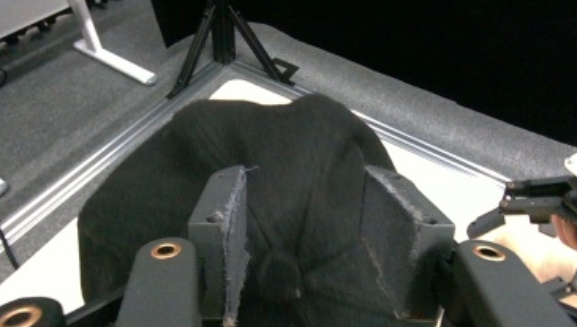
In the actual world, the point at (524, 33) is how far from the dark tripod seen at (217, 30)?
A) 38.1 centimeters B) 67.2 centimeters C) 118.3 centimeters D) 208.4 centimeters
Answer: C
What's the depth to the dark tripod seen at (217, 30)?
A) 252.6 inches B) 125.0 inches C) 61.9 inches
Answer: C
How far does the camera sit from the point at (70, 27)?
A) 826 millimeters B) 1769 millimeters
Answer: B
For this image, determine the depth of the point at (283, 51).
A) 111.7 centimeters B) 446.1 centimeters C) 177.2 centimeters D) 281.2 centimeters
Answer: C
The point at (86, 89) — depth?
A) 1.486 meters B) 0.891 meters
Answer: A
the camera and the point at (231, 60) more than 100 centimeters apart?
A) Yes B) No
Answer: A
